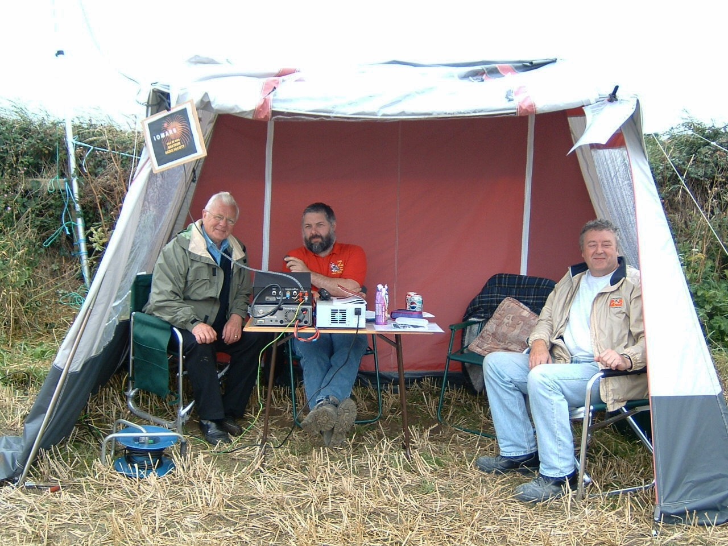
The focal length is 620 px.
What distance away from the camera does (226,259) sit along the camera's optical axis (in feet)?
11.8

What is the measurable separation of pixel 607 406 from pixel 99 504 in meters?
2.16

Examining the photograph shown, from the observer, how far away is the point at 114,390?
11.6ft

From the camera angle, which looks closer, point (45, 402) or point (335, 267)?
point (45, 402)

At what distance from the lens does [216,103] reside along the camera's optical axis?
9.29ft

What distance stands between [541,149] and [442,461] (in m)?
2.21

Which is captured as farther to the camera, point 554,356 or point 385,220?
point 385,220

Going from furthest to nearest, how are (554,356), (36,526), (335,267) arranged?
(335,267), (554,356), (36,526)

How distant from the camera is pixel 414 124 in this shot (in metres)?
4.14

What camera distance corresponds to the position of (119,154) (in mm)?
5543

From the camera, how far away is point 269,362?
3.73 m

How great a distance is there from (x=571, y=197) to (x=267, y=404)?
8.06ft

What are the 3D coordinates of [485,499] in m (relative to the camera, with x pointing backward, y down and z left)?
(-2.63, 0.96, -0.51)

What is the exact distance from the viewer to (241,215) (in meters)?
4.17

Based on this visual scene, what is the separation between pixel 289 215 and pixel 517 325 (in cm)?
165

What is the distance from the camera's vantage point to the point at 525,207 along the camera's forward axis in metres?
4.18

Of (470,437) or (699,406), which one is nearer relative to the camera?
(699,406)

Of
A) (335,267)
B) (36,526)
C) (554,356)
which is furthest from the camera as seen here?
(335,267)

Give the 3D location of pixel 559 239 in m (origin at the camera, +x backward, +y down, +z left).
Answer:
(-4.18, -0.22, -1.31)

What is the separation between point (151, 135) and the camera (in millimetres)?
2869

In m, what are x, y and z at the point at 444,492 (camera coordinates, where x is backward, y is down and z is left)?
(-2.71, 0.96, -0.35)

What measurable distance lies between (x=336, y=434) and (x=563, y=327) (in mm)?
1237

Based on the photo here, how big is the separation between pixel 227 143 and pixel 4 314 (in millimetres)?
2312
